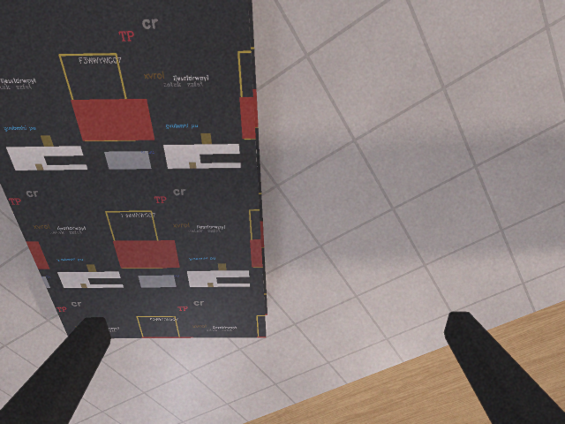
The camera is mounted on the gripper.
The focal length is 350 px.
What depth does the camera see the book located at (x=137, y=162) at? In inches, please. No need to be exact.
~6 in

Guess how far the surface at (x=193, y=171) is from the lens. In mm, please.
~156 mm

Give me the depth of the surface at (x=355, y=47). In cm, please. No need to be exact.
~15 cm

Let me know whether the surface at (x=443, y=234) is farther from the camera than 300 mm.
no

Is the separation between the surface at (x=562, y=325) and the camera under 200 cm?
yes

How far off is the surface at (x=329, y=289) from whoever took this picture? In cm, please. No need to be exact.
~21 cm

